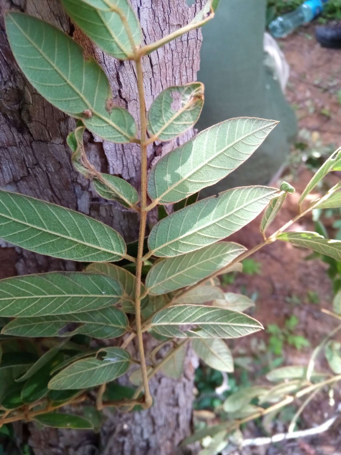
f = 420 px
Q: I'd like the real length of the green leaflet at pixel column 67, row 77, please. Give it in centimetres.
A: about 8 cm
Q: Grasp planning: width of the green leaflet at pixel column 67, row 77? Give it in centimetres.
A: about 3 cm
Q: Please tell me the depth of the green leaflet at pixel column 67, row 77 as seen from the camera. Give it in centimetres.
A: about 19 cm
